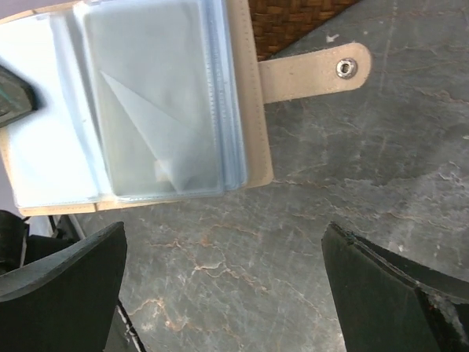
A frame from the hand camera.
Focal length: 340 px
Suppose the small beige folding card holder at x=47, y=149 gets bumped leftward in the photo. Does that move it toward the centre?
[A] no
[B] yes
A
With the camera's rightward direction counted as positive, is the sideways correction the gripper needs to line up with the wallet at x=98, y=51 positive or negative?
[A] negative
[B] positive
A
